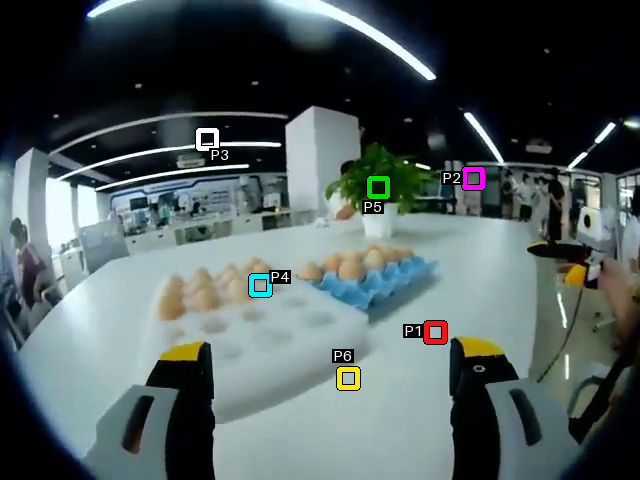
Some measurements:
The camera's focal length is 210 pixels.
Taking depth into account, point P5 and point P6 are 65.8 cm apart.
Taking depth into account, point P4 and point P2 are 705.9 cm apart.
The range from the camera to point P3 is 379.1 cm.
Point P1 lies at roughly 21.5 cm from the camera.
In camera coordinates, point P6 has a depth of 16.6 cm.
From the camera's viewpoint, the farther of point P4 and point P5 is point P5.
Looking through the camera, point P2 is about 519.1 cm away.
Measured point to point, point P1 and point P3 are 517.5 cm apart.
